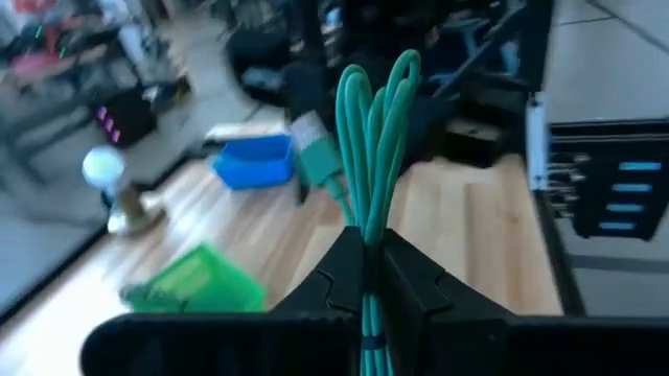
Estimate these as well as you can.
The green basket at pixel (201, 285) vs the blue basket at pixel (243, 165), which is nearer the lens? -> green basket
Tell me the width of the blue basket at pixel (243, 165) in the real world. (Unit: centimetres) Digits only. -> 15.2
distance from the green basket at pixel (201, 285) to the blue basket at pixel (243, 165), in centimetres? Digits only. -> 25.7
